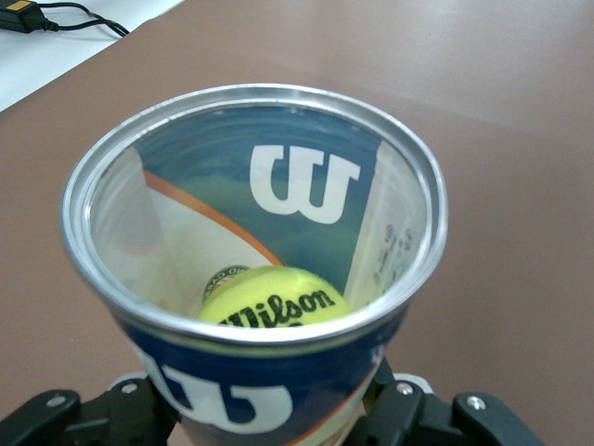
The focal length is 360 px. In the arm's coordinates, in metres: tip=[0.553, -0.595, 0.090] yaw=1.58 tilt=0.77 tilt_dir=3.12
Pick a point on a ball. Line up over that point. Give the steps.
Ball: pixel (274, 302)
Going straight down, the gripper lands at: (277, 363)
Error right in the picture ≈ 0.000 m
Error up in the picture ≈ 0.011 m
Picture right, in the arm's axes = (cos(yaw), sin(yaw)) = (cos(1.58), sin(1.58)) = (-0.009, 1.000)
Picture up, in the arm's axes = (-sin(yaw), cos(yaw)) = (-1.000, -0.009)
Move = error right × picture right + error up × picture up = 0.000 × (-0.009, 1.000) + 0.011 × (-1.000, -0.009) = (-0.011, 0.000) m
Target = tip + move = (0.553, -0.595) + (-0.011, 0.000) = (0.542, -0.595) m
Length of the move = √((-0.011)² + 0.000²) = 0.011 m
Lined up before the move (within 0.02 m)? 0.011 < 0.02, so yes
